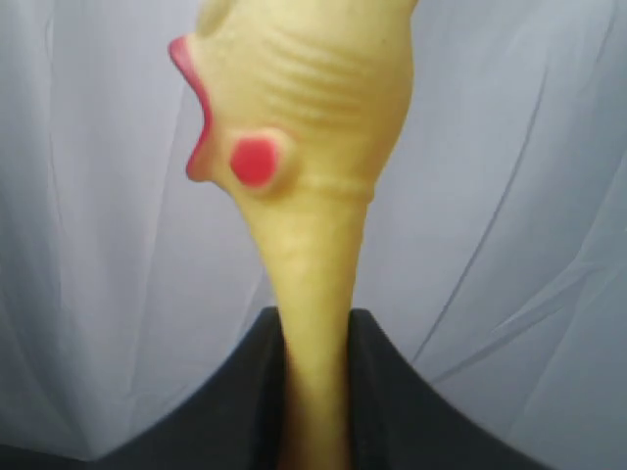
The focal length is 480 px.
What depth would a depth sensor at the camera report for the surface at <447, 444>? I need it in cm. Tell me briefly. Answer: About 6 cm from the camera.
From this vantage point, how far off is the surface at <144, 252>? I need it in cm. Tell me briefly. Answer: It's roughly 46 cm from the lens.
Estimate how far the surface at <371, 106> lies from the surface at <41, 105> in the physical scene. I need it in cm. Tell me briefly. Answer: Around 41 cm.
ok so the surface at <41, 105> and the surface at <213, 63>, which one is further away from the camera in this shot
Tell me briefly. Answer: That would be the surface at <41, 105>.
